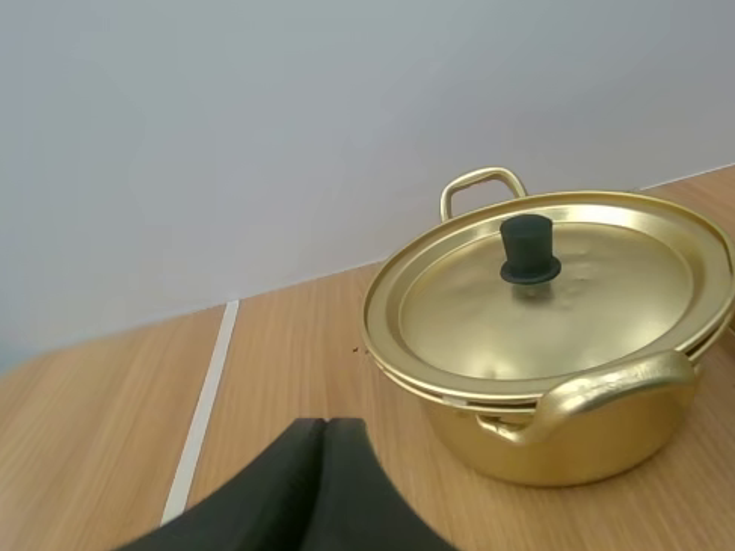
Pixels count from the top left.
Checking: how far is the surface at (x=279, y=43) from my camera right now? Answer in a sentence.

Measured from the camera, the surface at (x=279, y=43) is 404 millimeters away.

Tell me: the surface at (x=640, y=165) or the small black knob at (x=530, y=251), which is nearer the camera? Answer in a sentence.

Of the surface at (x=640, y=165) and the small black knob at (x=530, y=251), the shallower in depth is the small black knob at (x=530, y=251).

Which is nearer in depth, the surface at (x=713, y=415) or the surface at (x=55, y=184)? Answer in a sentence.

Of the surface at (x=55, y=184) and the surface at (x=713, y=415), the one nearer the lens is the surface at (x=713, y=415).

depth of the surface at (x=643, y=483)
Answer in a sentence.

Seen from the camera, the surface at (x=643, y=483) lies at a depth of 244 millimeters.

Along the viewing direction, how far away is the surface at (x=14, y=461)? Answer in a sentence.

The camera sees the surface at (x=14, y=461) at a depth of 396 millimeters.

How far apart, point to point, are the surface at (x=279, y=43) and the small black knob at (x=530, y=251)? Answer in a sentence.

Measured point to point, the surface at (x=279, y=43) and the small black knob at (x=530, y=251) are 246 millimeters apart.

